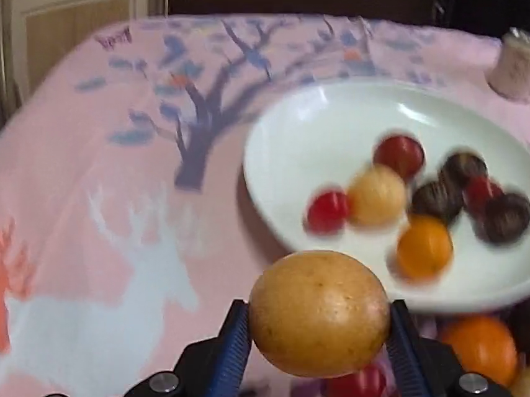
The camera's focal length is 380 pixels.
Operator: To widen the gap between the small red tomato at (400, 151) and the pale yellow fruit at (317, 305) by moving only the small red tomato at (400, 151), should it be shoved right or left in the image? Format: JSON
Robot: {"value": "right"}
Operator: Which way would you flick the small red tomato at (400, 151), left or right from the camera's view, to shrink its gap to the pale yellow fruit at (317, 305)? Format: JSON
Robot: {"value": "left"}
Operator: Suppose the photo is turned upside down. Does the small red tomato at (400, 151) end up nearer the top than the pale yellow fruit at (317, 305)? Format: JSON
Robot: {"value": "no"}
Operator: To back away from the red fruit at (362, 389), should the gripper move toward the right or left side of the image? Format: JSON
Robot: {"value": "left"}
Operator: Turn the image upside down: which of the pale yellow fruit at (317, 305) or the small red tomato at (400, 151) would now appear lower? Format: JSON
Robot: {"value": "the small red tomato"}
